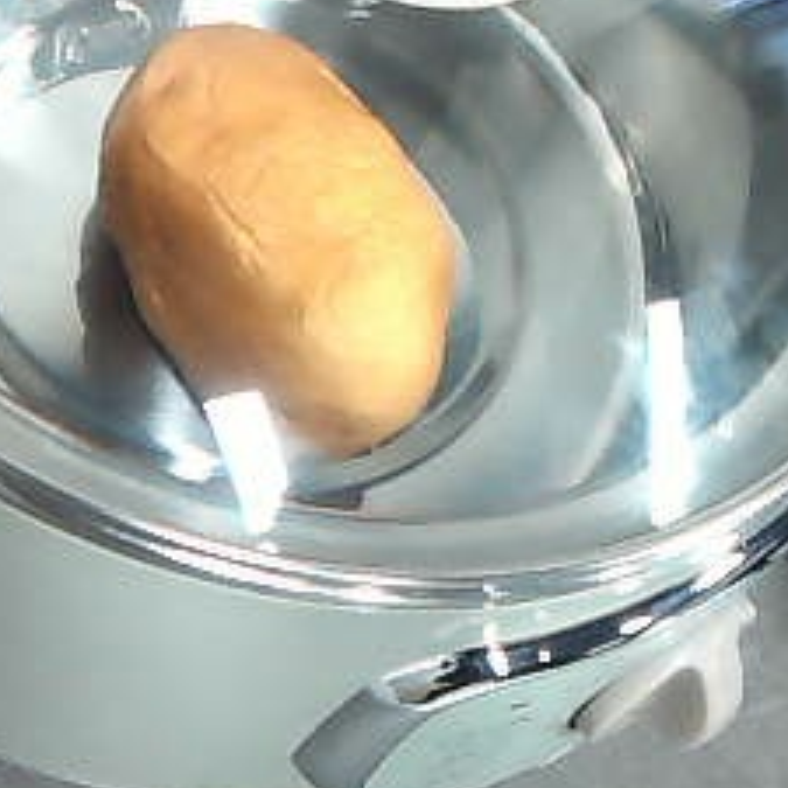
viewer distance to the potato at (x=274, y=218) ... 11.6 in
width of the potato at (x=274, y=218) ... 3.4 in
